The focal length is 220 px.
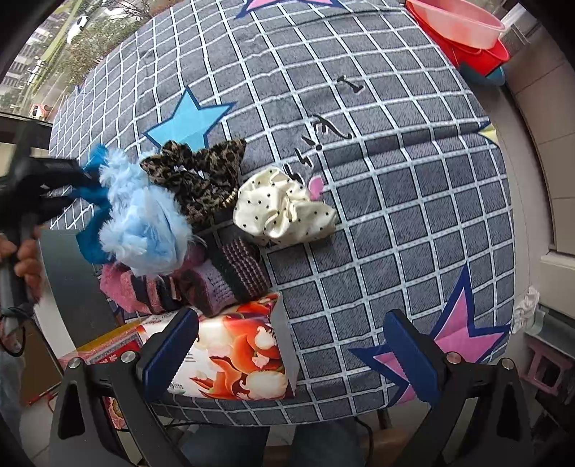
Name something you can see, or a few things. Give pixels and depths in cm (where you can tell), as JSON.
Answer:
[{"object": "flower-printed box", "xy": [236, 355], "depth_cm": 15.8}, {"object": "checked tablecloth", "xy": [395, 186], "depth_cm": 19.7}, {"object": "leopard-print scrunchie", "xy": [201, 171]}, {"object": "cream polka-dot scrunchie", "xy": [283, 208], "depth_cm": 16.6}]

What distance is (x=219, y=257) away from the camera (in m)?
0.183

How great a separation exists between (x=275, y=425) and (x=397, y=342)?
0.254m

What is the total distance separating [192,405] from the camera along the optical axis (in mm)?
228

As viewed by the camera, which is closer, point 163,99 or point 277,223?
point 277,223

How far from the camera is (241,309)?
0.177 metres

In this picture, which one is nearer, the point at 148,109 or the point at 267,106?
the point at 267,106

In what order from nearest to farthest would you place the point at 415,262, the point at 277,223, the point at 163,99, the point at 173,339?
the point at 173,339, the point at 277,223, the point at 415,262, the point at 163,99

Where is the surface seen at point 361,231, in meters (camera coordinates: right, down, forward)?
(0.070, -0.003, 0.204)

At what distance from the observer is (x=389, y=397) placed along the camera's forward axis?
0.194 meters

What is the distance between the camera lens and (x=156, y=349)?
0.069m

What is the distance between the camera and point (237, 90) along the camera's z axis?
8.46 inches

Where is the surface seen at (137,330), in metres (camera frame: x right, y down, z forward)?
(-0.159, 0.099, 0.178)

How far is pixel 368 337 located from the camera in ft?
0.667

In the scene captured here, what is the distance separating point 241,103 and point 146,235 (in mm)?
174

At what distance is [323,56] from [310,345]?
12.97 inches

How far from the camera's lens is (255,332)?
157mm

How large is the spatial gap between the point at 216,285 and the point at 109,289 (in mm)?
200
